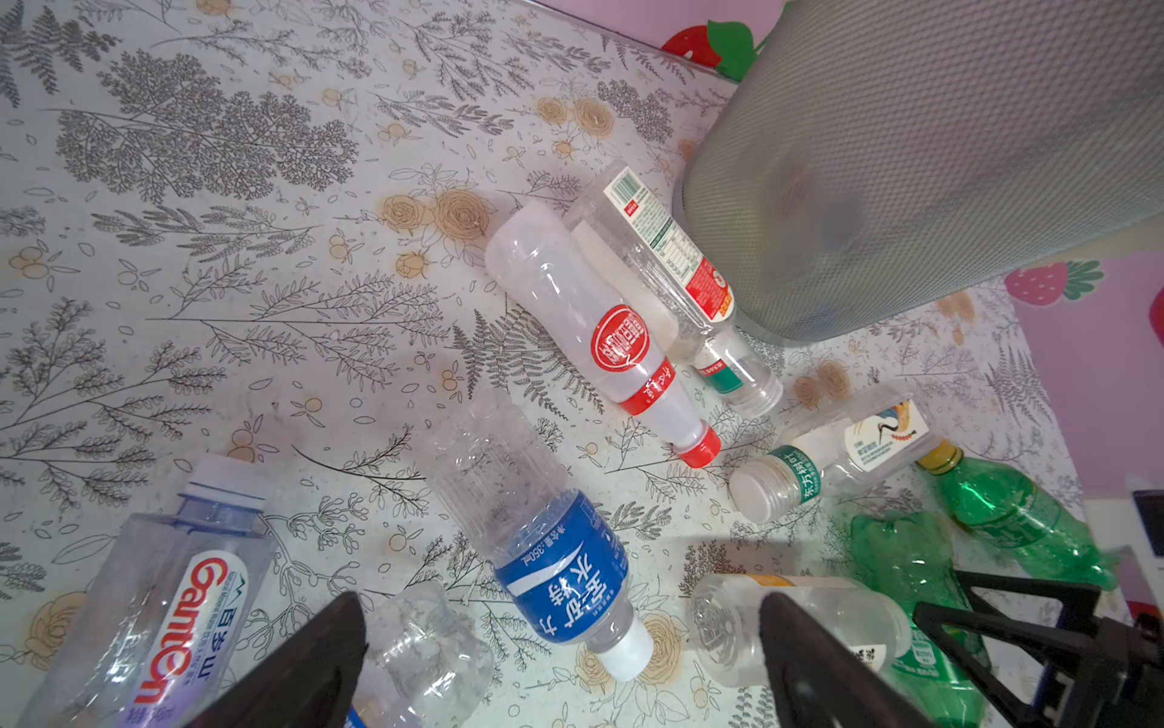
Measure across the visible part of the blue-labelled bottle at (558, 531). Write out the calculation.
True size ≈ 5.9 cm
Opposite edges: (497, 577), (594, 506)
Size in pixels = √((594 − 497)² + (577 − 506)²) = 120 px
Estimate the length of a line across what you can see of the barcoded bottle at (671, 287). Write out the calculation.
True size ≈ 20.4 cm
Opposite edges: (587, 187), (772, 407)
Size in pixels = √((772 − 587)² + (407 − 187)²) = 287 px
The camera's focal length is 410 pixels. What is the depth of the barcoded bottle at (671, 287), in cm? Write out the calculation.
Distance = focal length × true size / size in pixels = 410 × 20.4 / 287 = 29.1 cm
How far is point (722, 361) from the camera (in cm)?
30.4
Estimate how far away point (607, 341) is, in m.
0.258
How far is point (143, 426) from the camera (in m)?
0.212
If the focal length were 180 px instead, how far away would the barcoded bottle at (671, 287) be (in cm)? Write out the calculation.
Distance = focal length × true size / size in pixels = 180 × 20.4 / 287 = 12.8 cm
